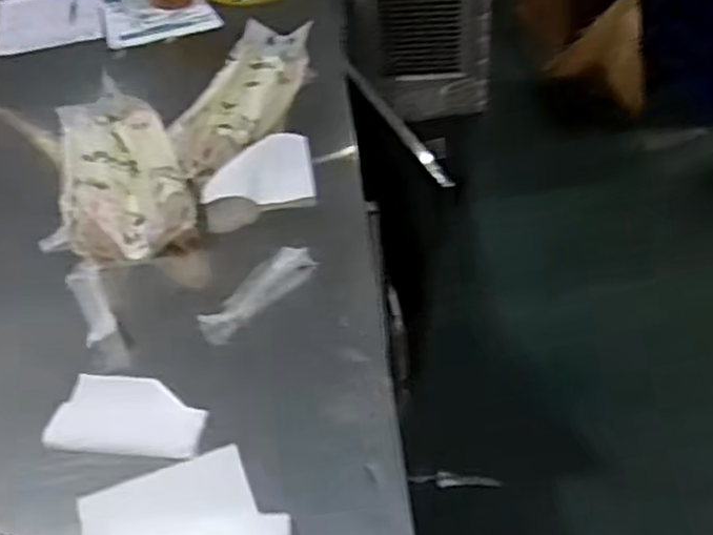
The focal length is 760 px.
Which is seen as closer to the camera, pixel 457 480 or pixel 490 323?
pixel 457 480

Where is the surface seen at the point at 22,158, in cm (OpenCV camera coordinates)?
(-65.9, -21.6, 149.6)

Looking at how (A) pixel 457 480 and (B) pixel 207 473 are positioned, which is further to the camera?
(A) pixel 457 480

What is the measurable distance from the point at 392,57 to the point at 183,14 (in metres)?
0.616

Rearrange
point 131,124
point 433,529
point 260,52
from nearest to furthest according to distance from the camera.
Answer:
point 131,124 < point 260,52 < point 433,529

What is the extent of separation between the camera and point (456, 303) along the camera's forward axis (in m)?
1.933

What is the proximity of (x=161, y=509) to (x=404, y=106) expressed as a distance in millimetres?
1495

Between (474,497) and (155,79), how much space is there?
111.6cm

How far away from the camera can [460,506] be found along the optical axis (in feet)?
5.581

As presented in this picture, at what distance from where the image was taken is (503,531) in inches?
64.97

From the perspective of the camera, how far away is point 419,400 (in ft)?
5.817

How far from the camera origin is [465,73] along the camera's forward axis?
6.563 feet

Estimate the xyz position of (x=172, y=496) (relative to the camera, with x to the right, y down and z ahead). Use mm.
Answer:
(-171, 213, 714)

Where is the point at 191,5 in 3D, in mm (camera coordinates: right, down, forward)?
(-332, -529, 1525)

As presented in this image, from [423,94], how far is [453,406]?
0.818 metres

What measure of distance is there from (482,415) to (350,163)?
876 millimetres

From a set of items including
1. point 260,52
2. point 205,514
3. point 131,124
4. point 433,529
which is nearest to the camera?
point 205,514

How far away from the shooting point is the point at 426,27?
1900 mm

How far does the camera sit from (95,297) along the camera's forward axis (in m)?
0.897

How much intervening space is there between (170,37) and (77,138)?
420 millimetres

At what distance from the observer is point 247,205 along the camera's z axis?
1.054m

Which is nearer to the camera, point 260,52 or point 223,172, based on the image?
point 223,172

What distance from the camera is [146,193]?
3.554ft
